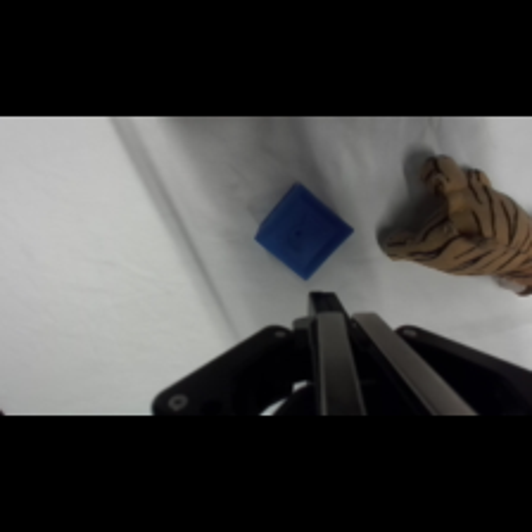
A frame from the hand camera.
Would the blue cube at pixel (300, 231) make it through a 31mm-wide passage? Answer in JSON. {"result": false}
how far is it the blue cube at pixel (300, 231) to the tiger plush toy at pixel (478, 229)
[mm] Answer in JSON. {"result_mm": 119}
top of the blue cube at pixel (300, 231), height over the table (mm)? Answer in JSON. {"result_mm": 51}
